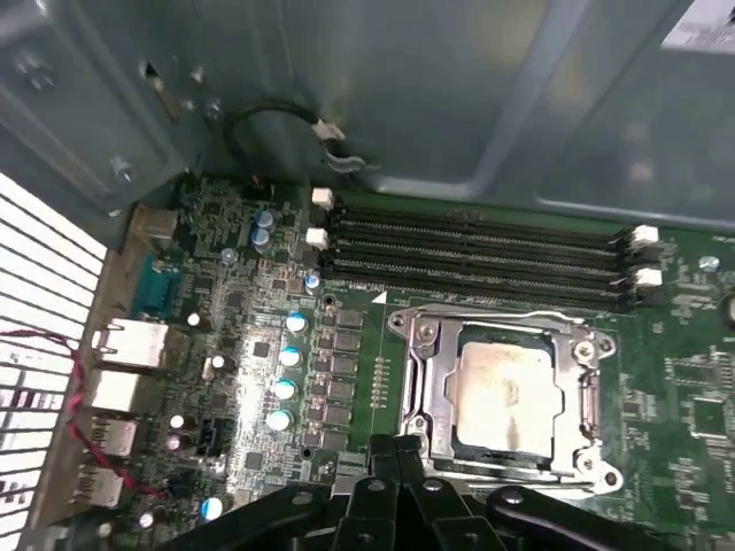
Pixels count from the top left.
What is the distance between the point at 363,535 and the green motherboard at 678,380, measured point to point in inches? -> approx. 7.1 in
Which of the green motherboard at 678,380 or the point at 302,74 is the shorter distance from the camera? -> the point at 302,74
The shiny cpu cover at 427,385 — depth in inches? -> approx. 7.6 in
The point at 583,80 — depth in inches? -> approx. 5.7 in
Tell me the distance from the viewpoint to the point at 354,278. Measure in inches. -> approx. 8.2 in
